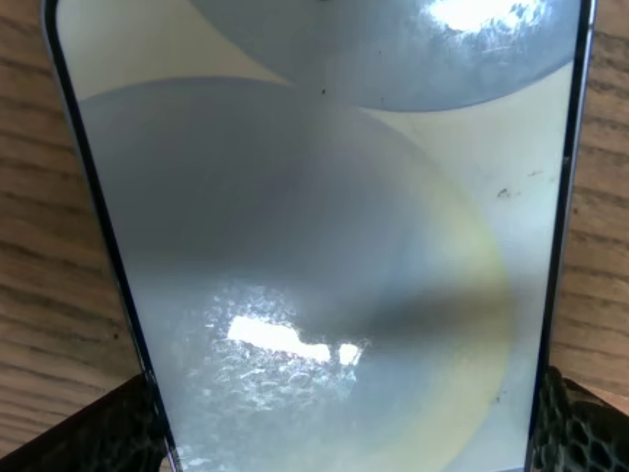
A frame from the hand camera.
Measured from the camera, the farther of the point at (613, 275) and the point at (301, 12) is the point at (613, 275).
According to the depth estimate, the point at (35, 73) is 8 cm from the camera.
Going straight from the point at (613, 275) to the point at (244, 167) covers 7 cm.
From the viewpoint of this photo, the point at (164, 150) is 8 cm away.
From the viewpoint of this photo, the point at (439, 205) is 8 cm away.
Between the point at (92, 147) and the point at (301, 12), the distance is 4 cm.
